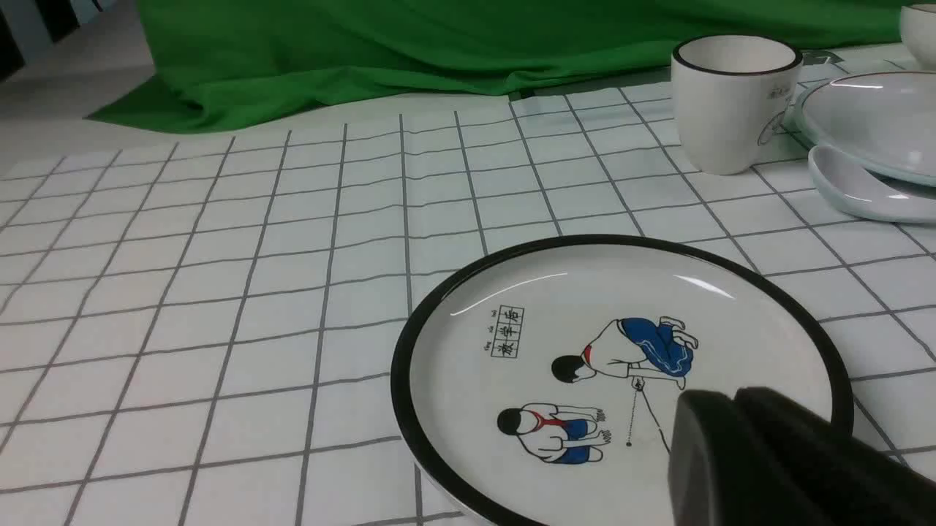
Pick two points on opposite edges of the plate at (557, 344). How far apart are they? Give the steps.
Real span ≈ 19.5 cm
Opposite edges: (391, 385), (846, 374)
Span in pixels = √((846 - 391)² + (385 - 374)²) = 455 px
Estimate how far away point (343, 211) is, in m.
0.465
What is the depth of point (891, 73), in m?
0.488
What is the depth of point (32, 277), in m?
0.425
